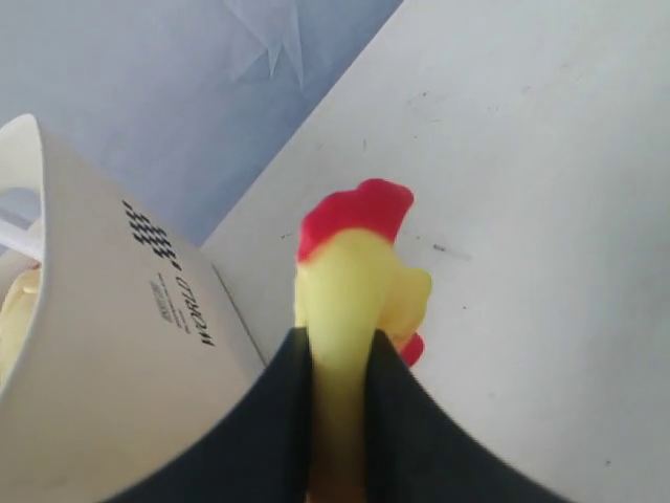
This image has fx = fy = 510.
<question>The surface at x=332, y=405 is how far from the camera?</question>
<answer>3.9 inches</answer>
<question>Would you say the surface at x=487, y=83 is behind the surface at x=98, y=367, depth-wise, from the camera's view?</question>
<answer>yep</answer>
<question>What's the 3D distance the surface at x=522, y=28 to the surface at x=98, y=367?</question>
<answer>11.3 inches</answer>
